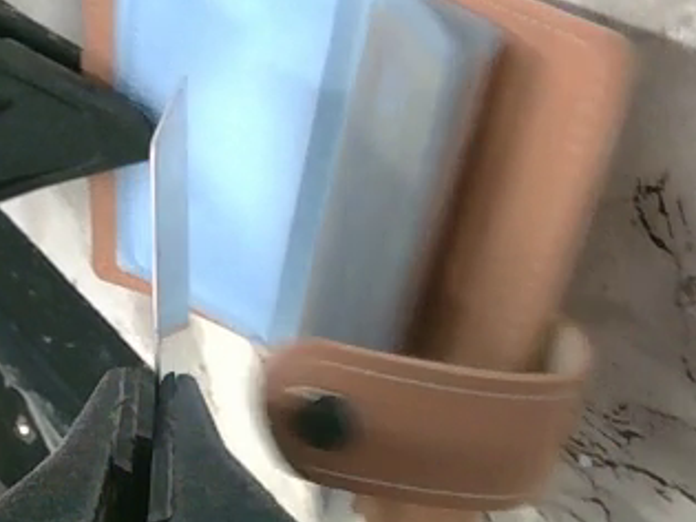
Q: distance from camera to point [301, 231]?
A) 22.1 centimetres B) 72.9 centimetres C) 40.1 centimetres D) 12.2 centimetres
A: A
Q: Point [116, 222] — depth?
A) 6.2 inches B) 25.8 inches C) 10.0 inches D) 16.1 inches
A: C
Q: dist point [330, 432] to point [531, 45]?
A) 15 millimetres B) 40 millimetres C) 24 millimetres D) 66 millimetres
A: D
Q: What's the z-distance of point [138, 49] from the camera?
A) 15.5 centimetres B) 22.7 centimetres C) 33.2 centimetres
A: B
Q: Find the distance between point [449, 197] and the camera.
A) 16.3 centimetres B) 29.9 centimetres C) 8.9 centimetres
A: A
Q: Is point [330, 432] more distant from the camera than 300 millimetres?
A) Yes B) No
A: B
